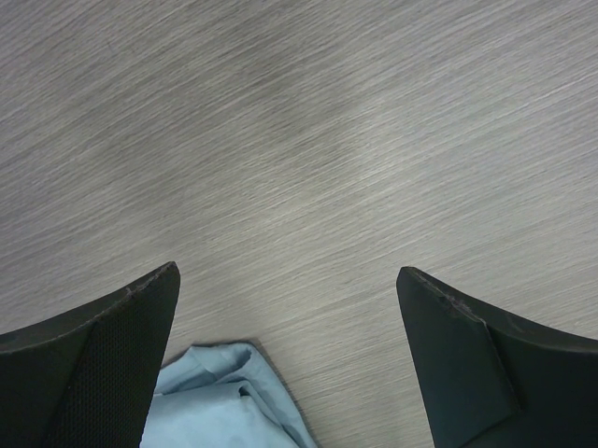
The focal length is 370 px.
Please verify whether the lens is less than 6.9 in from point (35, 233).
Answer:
no
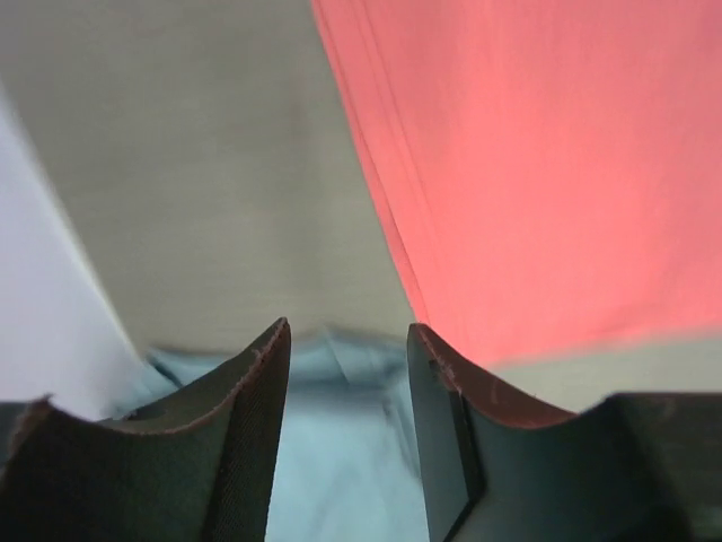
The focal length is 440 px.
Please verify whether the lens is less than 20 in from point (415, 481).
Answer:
yes
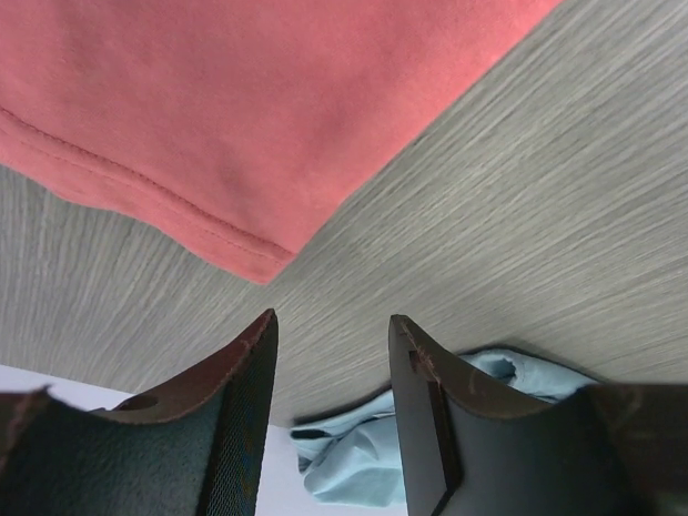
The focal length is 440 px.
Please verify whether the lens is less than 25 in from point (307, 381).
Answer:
yes
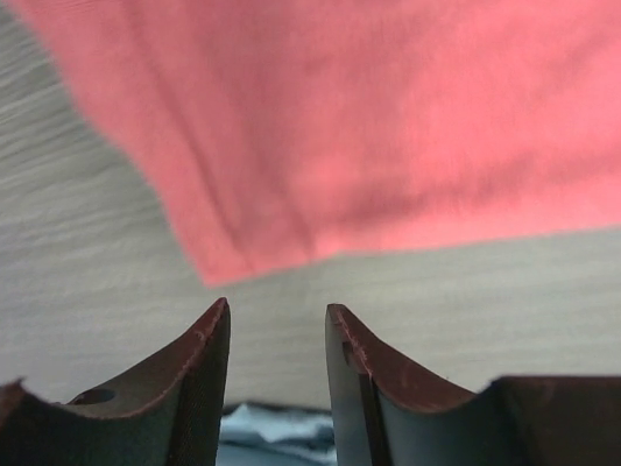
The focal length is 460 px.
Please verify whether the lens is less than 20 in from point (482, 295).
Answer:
yes
